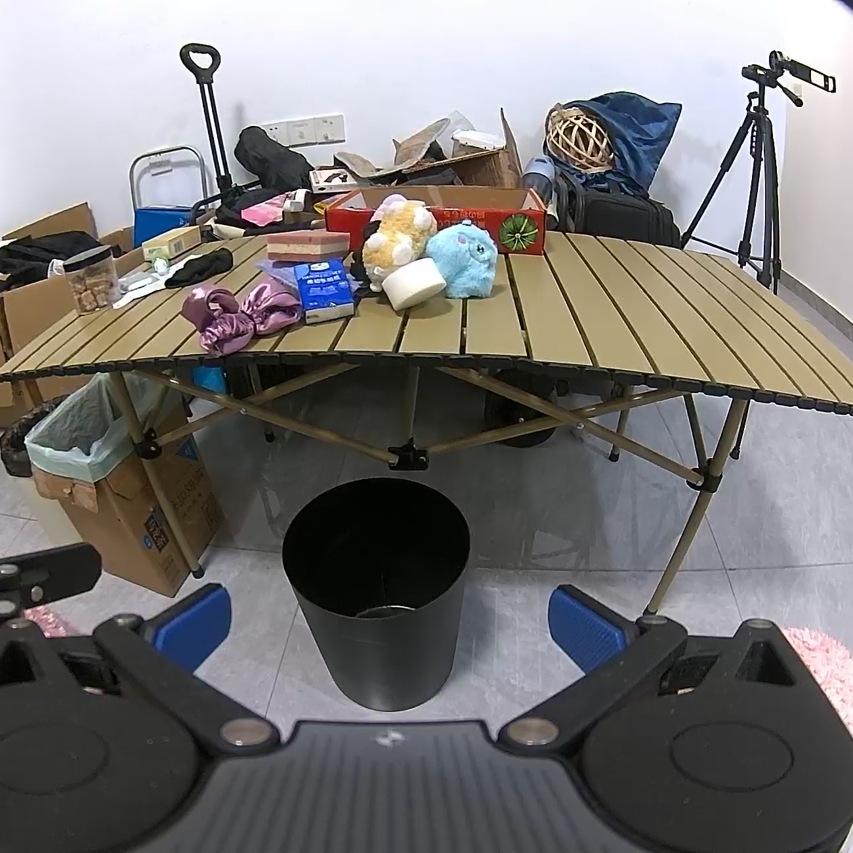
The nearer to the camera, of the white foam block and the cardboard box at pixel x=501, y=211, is the white foam block.
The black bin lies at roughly 716 millimeters from the camera.
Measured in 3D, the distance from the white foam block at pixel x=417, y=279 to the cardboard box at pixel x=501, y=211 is 278 millimeters.
